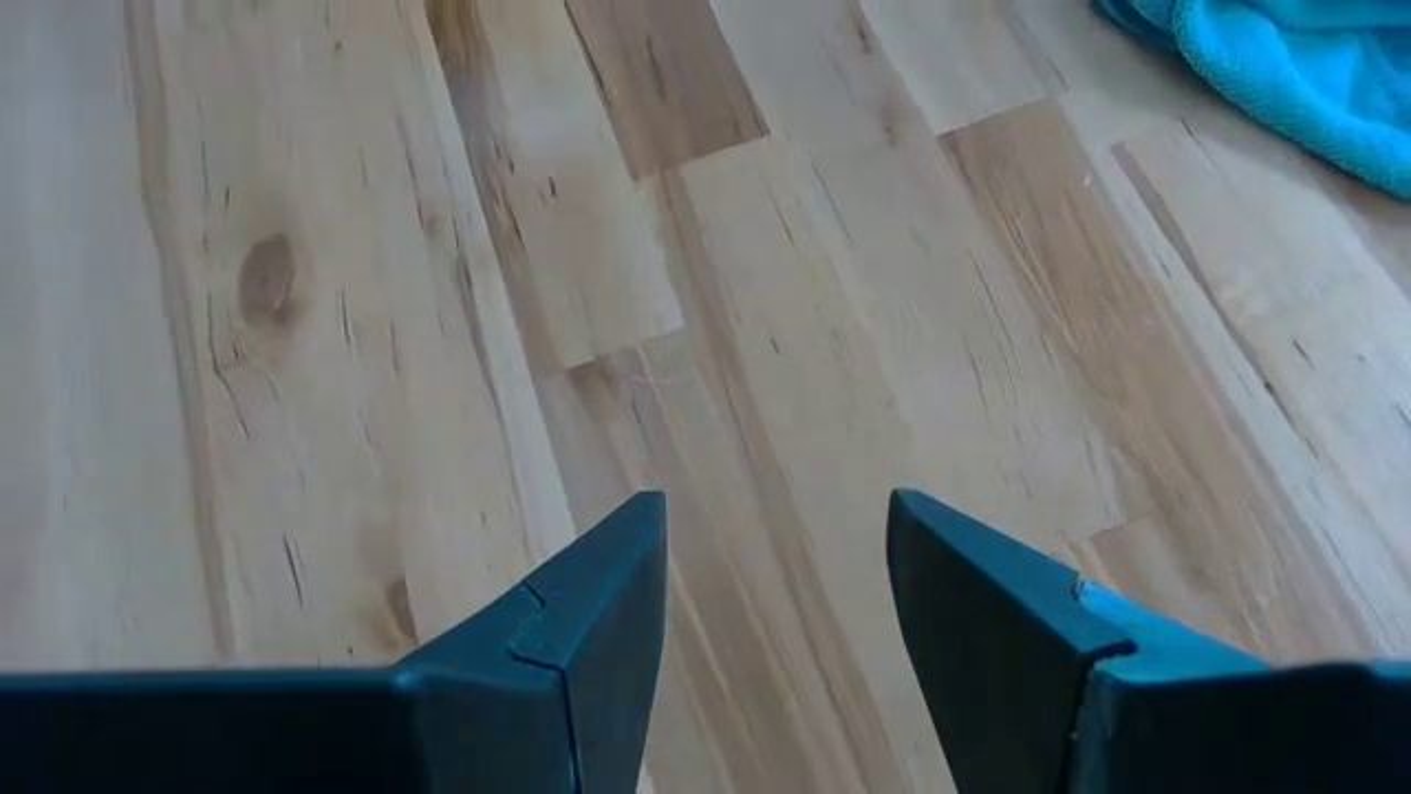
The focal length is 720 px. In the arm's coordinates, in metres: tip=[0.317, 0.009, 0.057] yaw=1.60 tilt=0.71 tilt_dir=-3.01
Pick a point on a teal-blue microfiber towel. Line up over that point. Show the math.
Teal-blue microfiber towel: pixel (1306, 58)
Where the gripper would land: (786, 568)
Error right in the image ≈ 0.151 m
Error up in the image ≈ 0.141 m
Image right, in the arm's axes = (cos(yaw), sin(yaw)) = (cos(1.60), sin(1.60)) = (-0.029, 1.000)
Image up, in the arm's axes = (-sin(yaw), cos(yaw)) = (-1.000, -0.029)
Move = error right * image right + error up * image up = 0.151 * (-0.029, 1.000) + 0.141 * (-1.000, -0.029) = (-0.145, 0.147) m
Goal = tip + move = (0.317, 0.009) + (-0.145, 0.147) = (0.172, 0.156) m
Length of the move = sqrt((-0.145)^2 + 0.147^2) = 0.206 m
Lined up to begin with (within 0.02 m)? 0.206 >= 0.02, so no
